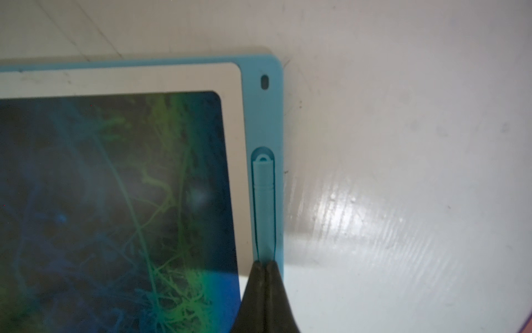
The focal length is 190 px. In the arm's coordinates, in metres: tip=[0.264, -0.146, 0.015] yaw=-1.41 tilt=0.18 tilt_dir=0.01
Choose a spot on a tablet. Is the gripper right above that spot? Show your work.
Tablet: pixel (130, 245)
Where the gripper would land: (264, 261)
Gap right in the picture ~ -0.067 m
Gap up in the picture ~ 0.014 m
Picture right, in the arm's axes = (cos(yaw), sin(yaw)) = (cos(-1.41), sin(-1.41)) = (0.160, -0.987)
Picture up, in the arm's axes = (-sin(yaw), cos(yaw)) = (0.987, 0.160)
Move = gap right * picture right + gap up * picture up = -0.067 * (0.160, -0.987) + 0.014 * (0.987, 0.160) = (0.003, 0.068) m
Target = tip + move = (0.264, -0.146) + (0.003, 0.068) = (0.267, -0.078) m
Distance to move = sqrt(0.003**2 + 0.068**2) = 0.068 m
Lined up (within 0.02 m)? 0.068 >= 0.02, so no
